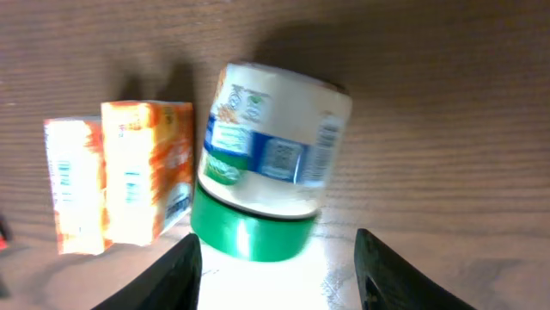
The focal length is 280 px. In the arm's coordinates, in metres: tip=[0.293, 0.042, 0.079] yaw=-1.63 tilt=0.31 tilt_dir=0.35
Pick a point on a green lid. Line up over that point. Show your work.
Green lid: at (256, 238)
Where the gripper would land: (280, 224)
Error right in the image ≈ -0.011 m
Error up in the image ≈ -0.006 m
Image right, in the arm's axes = (cos(yaw), sin(yaw)) = (cos(-1.63), sin(-1.63)) = (-0.059, -0.998)
Image up, in the arm's axes = (-sin(yaw), cos(yaw)) = (0.998, -0.059)
Move = error right * image right + error up * image up = -0.011 * (-0.059, -0.998) + (-0.006) * (0.998, -0.059) = (-0.005, 0.011) m
New position = tip + move = (0.293, 0.042) + (-0.005, 0.011) = (0.288, 0.053) m
Distance to move = sqrt((-0.005)^2 + 0.011^2) = 0.012 m
Lined up before the move (within 0.02 m)? 0.012 < 0.02, so yes
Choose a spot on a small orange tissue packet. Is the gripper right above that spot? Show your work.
Small orange tissue packet: at (148, 126)
Where the gripper would land: (280, 224)
Error right in the image ≈ -0.067 m
Error up in the image ≈ 0.042 m
Image right, in the arm's axes = (cos(yaw), sin(yaw)) = (cos(-1.63), sin(-1.63)) = (-0.059, -0.998)
Image up, in the arm's axes = (-sin(yaw), cos(yaw)) = (0.998, -0.059)
Move = error right * image right + error up * image up = -0.067 * (-0.059, -0.998) + 0.042 * (0.998, -0.059) = (0.046, 0.064) m
New position = tip + move = (0.293, 0.042) + (0.046, 0.064) = (0.339, 0.106) m
Distance to move = sqrt(0.046^2 + 0.064^2) = 0.079 m
Lined up (within 0.02 m)? 0.079 >= 0.02, so no
